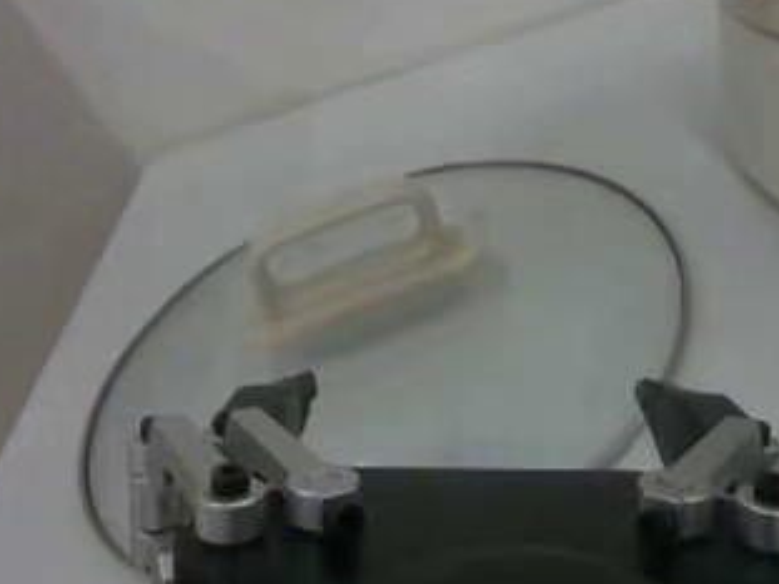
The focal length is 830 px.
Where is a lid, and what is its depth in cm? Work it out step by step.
Position in the image: (479, 327)
Opposite edges: (103, 390), (685, 287)
Apparent size = sqrt((685 - 103)**2 + (390 - 287)**2) = 591 px
True size ~ 27.9 cm
Distance = focal length * true size / apparent size = 830 * 27.9 / 591 = 39.2 cm
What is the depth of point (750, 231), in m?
0.37
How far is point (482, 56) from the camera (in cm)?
64.7
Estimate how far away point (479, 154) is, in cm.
50.7
